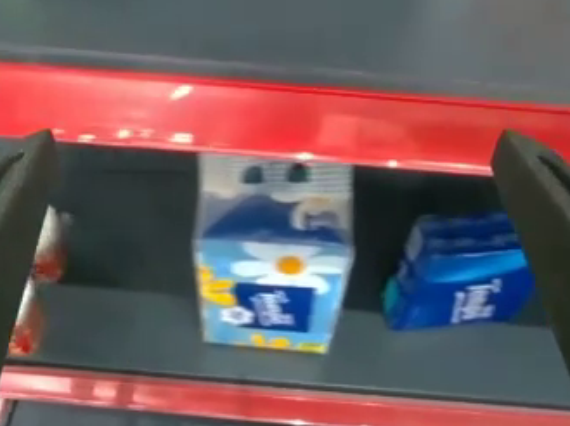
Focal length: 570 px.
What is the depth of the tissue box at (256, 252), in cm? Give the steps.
Real size ≈ 13.5 cm
Opposite edges: (196, 249), (351, 258)
Apparent size = √((351 − 196)² + (258 − 249)²) = 155 px
Depth = focal length × real size / apparent size = 570 × 13.5 / 155 = 49.6 cm
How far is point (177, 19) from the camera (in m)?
0.322
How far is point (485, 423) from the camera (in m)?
0.599
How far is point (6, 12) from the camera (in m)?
0.324
